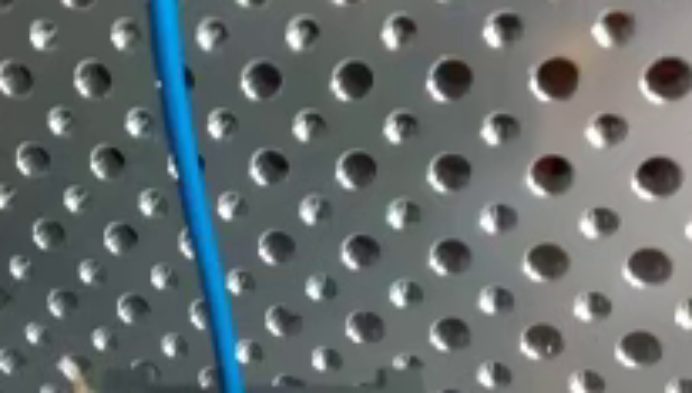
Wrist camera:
Straight-line distance, the surface at <371, 136> to the surface at <82, 119>: 3 inches.
From the viewpoint of this photo, the surface at <176, 337> is 10 inches away.
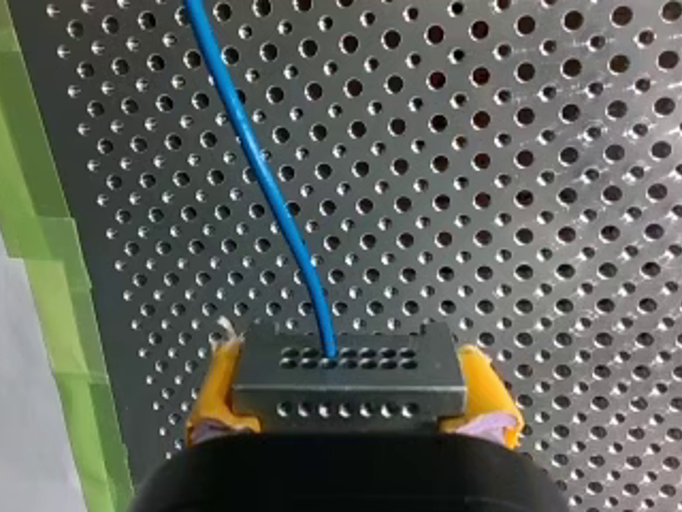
Straight-line distance, the surface at <542, 333> to the perforated table seen at <544, 161>: 4 inches.
From the viewpoint of this photo, the surface at <574, 316> is 13 inches away.
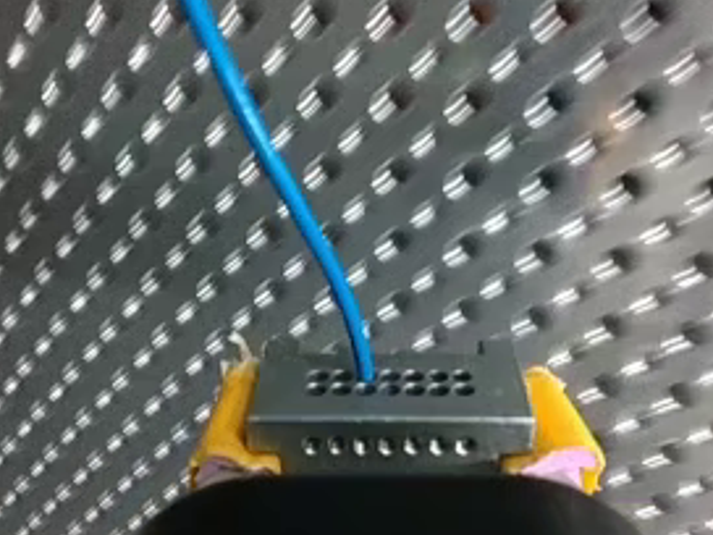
Straight-line distance, the surface at <22, 229> to the small grey connector seen at <389, 397>: 7 inches.
From the viewpoint of this photo, the small grey connector seen at <389, 397> is 5 inches away.
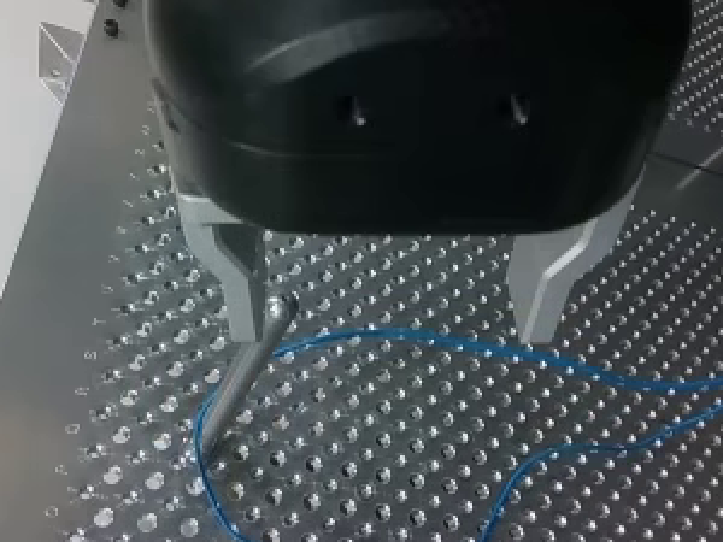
Straight-line distance, the surface at <133, 83> to the slanted metal post seen at <242, 379>: 11 inches.
From the viewpoint of this photo, the surface at <124, 413> is 14 inches away.
